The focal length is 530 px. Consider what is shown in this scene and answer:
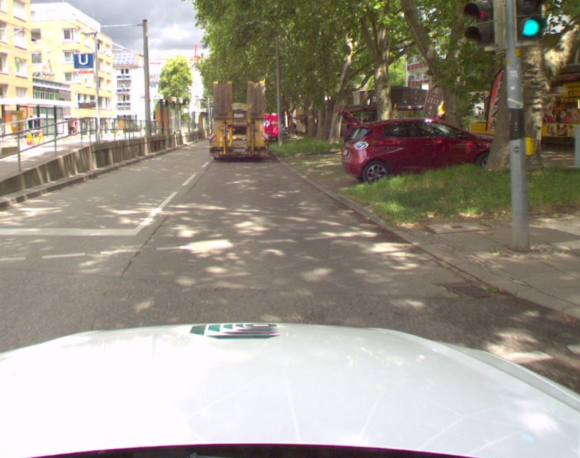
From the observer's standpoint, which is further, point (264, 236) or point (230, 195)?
point (230, 195)

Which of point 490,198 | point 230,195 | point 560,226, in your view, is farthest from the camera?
point 230,195

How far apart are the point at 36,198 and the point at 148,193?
2.47m

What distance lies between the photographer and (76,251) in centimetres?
656

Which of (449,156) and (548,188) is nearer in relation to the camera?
(548,188)

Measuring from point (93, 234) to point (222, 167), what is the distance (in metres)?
12.8

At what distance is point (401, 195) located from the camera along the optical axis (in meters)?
9.81

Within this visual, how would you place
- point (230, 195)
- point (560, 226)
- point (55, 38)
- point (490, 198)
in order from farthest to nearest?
1. point (55, 38)
2. point (230, 195)
3. point (490, 198)
4. point (560, 226)

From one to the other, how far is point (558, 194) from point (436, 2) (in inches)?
204

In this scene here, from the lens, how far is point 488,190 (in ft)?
29.5

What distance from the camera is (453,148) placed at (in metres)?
12.9

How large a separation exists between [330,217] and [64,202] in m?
5.45

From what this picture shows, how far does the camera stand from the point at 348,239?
7594 mm

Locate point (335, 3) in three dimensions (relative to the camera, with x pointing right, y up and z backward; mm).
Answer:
(1359, 6675, -15310)

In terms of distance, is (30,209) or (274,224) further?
(30,209)

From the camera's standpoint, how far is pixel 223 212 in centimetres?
962

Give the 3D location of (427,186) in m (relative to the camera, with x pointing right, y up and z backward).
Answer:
(2.49, 0.83, -10.27)

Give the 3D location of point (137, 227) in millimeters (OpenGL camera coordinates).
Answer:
(-2398, 12, -8117)

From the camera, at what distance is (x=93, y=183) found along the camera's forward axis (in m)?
14.3

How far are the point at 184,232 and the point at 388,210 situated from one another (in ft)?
10.6

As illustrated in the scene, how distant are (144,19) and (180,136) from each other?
14.4 metres

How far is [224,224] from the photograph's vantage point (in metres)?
8.57

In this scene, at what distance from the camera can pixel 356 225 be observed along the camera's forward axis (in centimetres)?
864
